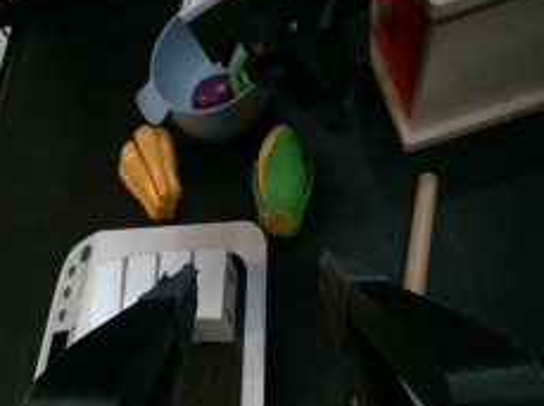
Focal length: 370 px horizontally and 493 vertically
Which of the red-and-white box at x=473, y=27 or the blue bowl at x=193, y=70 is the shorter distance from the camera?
the red-and-white box

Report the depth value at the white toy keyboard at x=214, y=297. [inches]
about 8.1 in

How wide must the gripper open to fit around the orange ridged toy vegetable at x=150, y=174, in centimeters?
about 4.5 cm

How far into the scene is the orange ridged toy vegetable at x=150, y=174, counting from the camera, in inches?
about 11.1 in

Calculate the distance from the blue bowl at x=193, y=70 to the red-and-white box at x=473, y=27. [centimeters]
about 21.3 cm

